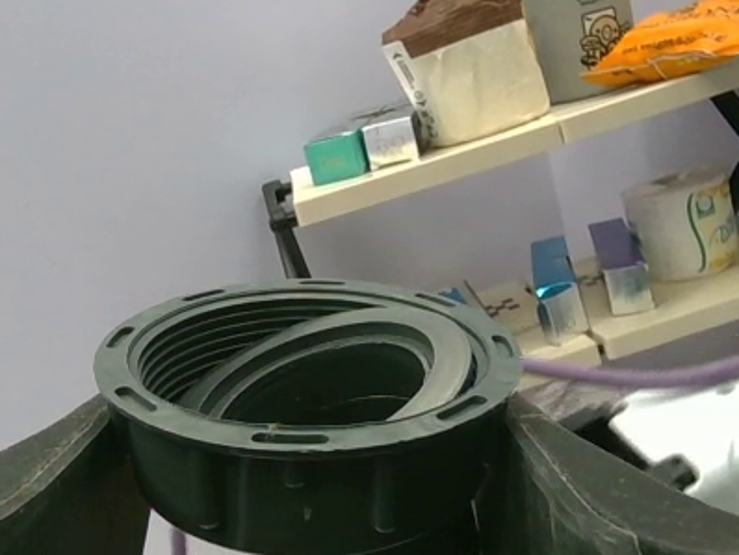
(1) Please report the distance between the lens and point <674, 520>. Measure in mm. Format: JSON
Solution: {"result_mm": 76}
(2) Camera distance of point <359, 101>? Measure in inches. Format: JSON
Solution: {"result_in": 36}
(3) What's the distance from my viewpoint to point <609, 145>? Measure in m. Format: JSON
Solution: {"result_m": 0.99}
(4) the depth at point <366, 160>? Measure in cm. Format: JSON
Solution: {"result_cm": 67}
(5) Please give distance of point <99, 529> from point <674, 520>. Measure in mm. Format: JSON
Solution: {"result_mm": 80}
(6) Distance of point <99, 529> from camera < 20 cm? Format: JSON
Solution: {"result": true}
